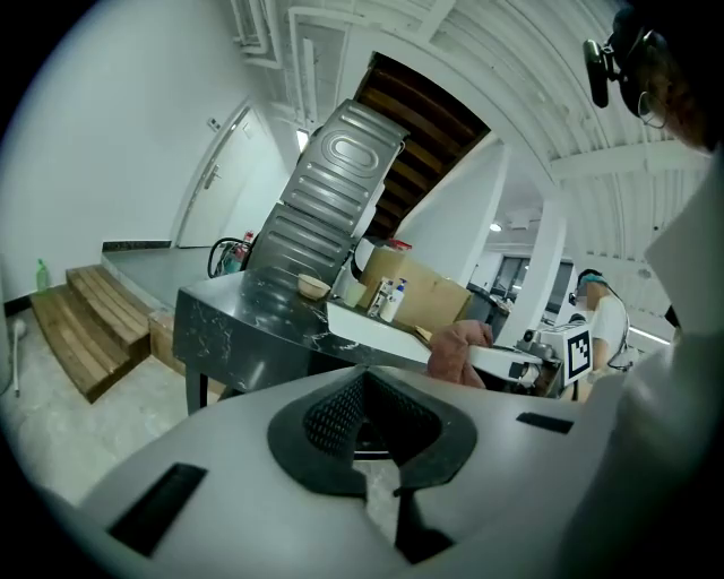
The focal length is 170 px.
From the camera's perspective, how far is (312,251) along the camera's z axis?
95.6cm

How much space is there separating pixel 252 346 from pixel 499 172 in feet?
6.23

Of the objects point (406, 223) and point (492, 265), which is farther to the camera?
point (492, 265)

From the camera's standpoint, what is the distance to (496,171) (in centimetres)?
109.1

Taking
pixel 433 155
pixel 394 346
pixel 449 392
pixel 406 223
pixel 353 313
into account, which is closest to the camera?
pixel 449 392

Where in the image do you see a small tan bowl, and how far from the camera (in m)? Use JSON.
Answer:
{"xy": [313, 286], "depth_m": 0.533}

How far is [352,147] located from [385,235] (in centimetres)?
205.5

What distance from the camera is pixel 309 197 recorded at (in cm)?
88.2

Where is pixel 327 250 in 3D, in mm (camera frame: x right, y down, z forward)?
(-205, -206, 973)

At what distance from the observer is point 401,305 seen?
0.88 meters

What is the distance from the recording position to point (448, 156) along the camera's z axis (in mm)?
1498

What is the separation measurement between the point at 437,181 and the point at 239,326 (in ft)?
7.47

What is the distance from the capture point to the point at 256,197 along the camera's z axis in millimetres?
2730

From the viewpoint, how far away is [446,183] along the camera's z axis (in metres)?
1.85

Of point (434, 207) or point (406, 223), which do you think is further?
point (406, 223)

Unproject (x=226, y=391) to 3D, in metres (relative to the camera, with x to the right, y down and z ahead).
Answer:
(-0.548, 0.429, 0.514)

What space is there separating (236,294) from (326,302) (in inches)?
13.12

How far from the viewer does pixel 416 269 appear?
83.3 cm
